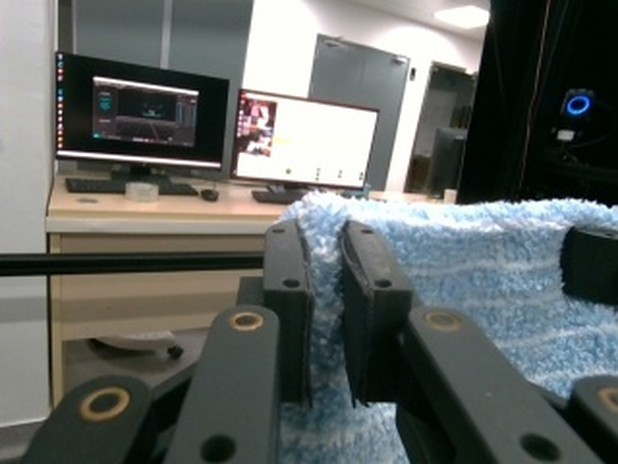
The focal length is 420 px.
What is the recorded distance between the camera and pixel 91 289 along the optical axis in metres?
1.198

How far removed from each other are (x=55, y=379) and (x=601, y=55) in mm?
1918

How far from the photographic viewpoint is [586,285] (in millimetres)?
150

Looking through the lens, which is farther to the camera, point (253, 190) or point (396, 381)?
point (253, 190)

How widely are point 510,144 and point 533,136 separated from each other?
0.219ft

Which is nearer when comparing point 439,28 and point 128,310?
point 128,310

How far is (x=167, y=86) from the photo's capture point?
4.840ft

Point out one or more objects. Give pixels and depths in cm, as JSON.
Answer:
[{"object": "fluffy towel", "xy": [487, 281], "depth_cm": 13.6}]

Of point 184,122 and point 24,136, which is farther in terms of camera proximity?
point 184,122

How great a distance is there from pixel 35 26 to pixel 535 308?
3.869ft

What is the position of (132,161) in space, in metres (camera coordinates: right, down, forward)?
(-0.651, -0.260, 1.486)

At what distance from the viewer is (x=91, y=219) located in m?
1.091

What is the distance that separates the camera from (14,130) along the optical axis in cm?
96.0

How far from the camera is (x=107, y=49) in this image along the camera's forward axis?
1.557m

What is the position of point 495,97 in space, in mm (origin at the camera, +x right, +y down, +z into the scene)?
(568, -412, 1327)

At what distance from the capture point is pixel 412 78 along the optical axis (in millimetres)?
4815

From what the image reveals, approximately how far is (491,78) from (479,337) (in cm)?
142.6

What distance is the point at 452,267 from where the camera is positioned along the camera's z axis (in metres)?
0.128
